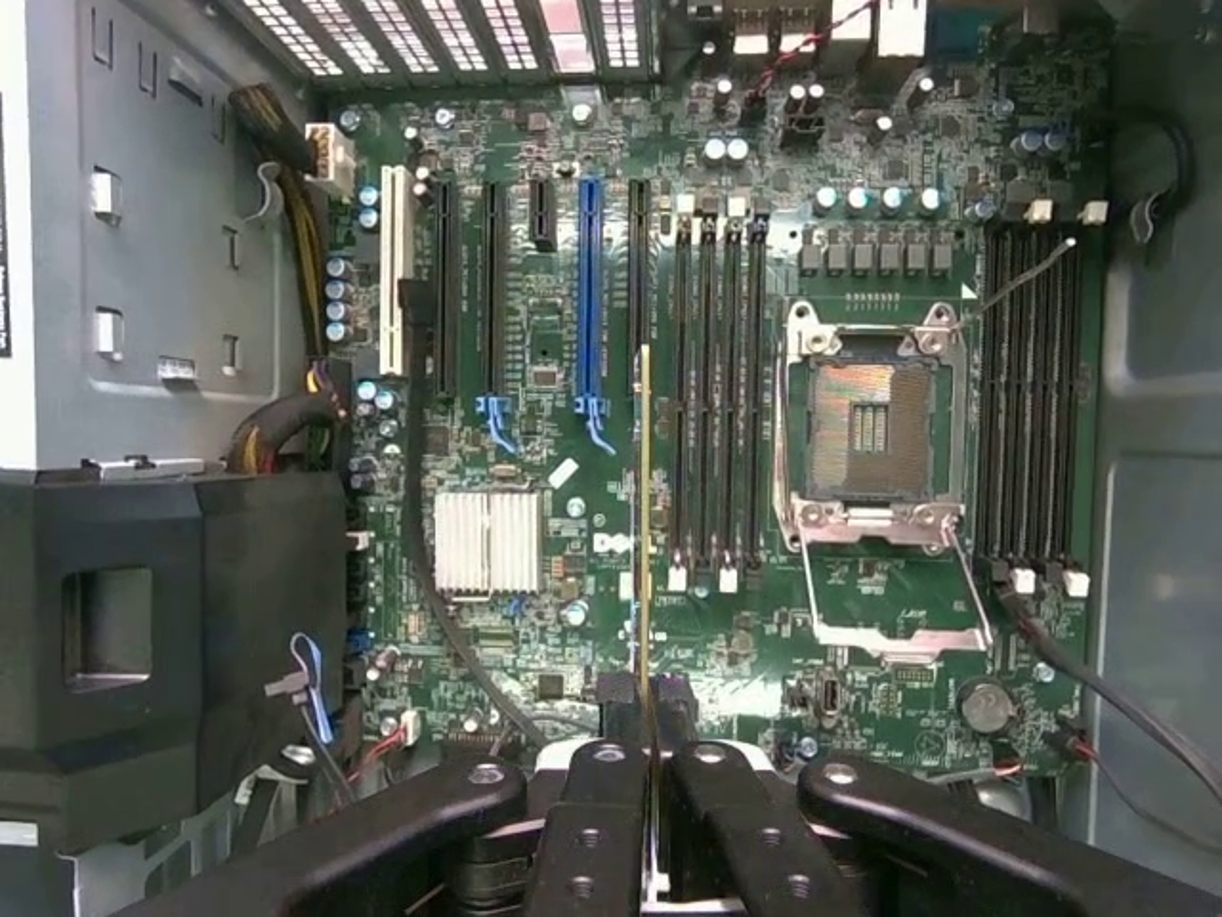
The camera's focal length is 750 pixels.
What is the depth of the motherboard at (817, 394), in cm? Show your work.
Actual size ≈ 30.3 cm
Endpoints: (358, 383), (1095, 402)
Apparent size = √((1095 - 358)² + (402 - 383)²) = 737 px
Distance from the camera = focal length · actual size / apparent size = 750 · 30.3 / 737 = 30.8 cm
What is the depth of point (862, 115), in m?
0.30
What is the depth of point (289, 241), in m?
0.31
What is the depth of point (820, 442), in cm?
31.0
